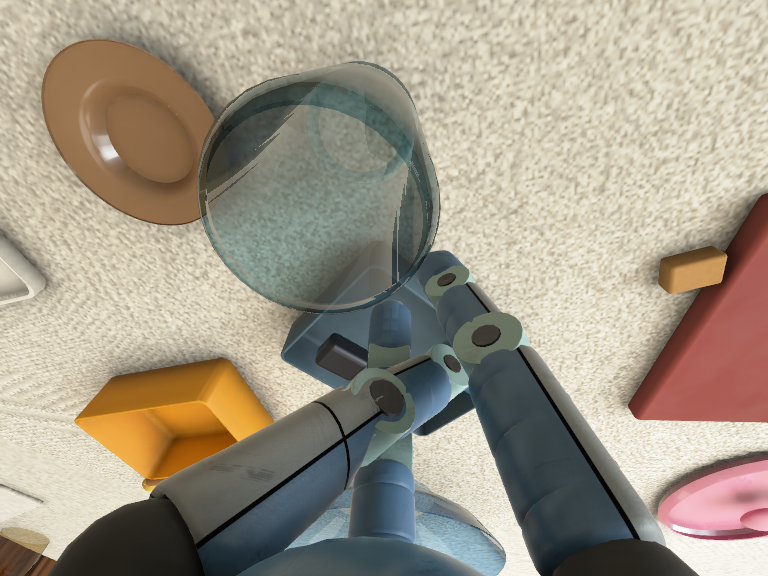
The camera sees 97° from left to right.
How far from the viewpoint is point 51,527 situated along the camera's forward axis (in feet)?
2.235

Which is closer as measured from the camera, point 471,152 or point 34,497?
point 471,152

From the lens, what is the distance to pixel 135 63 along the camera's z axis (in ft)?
0.685

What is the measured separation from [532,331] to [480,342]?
0.961 ft

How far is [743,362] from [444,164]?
1.158 feet

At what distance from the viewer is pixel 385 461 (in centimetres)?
10.5

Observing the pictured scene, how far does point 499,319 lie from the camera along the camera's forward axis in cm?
8.6

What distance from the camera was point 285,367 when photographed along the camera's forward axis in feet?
1.270

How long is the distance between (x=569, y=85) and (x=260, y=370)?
0.387 meters

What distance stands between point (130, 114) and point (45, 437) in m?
0.523

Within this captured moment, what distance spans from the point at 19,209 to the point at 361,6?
32.1cm

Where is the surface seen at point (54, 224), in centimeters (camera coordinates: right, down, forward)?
(-28.4, -5.5, 29.3)

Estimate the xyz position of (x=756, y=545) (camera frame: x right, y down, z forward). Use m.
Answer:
(0.679, 0.470, 0.619)

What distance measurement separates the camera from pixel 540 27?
206mm

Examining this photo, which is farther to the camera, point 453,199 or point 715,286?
point 715,286

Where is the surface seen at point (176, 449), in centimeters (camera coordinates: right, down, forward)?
(-27.6, 21.5, 45.1)

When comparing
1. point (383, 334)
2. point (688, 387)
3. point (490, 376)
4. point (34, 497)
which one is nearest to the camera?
point (490, 376)

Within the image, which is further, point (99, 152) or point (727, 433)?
point (727, 433)

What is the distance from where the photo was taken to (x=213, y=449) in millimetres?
436

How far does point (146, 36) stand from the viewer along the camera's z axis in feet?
0.704

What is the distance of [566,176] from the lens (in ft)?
0.838

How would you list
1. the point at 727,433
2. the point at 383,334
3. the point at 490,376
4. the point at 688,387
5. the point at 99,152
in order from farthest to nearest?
the point at 727,433 → the point at 688,387 → the point at 99,152 → the point at 383,334 → the point at 490,376

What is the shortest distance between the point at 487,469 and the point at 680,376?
279mm
